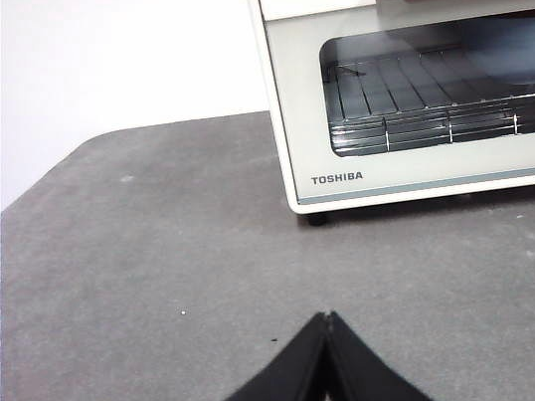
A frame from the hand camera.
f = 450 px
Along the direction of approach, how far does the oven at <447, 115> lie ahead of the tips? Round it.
25cm
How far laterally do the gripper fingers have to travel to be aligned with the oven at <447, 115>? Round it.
right 9cm
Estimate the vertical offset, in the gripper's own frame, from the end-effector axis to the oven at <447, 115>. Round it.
up 4cm
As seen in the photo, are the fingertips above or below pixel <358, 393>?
above
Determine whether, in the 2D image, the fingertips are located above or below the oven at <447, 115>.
below
